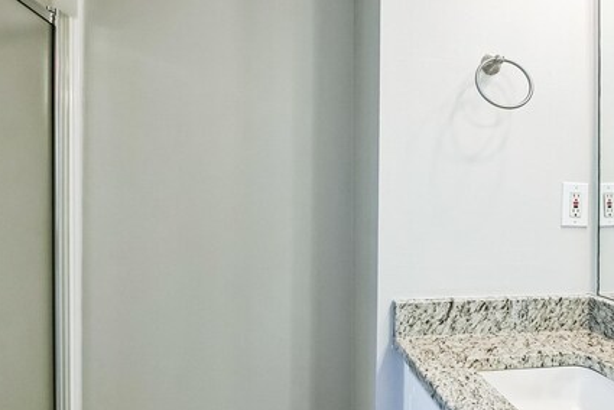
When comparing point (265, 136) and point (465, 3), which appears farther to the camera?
point (265, 136)

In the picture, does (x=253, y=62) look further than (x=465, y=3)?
Yes

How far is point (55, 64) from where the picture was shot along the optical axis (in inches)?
59.5

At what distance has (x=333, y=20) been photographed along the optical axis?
1.54 meters

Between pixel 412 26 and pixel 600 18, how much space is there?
55 centimetres

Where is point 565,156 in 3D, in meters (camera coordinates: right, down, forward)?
(0.75, -0.14, 1.12)

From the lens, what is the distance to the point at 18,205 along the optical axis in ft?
4.49

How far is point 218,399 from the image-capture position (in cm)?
159

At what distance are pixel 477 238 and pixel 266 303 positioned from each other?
813 millimetres

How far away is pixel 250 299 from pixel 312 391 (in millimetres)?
418

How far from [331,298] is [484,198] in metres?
0.71

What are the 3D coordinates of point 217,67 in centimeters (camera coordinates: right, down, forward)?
(-31, -50, 155)

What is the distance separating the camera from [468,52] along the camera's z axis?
1.10m

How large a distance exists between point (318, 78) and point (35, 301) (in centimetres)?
118

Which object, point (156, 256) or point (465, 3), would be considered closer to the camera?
point (465, 3)

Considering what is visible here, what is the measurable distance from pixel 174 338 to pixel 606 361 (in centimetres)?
135

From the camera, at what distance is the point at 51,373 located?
60.5 inches

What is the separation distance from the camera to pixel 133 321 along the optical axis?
5.23 ft

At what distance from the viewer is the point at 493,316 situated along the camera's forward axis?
3.63 feet

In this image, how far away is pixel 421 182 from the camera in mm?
1113

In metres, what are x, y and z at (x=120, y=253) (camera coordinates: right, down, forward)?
(-0.65, 0.17, 1.59)
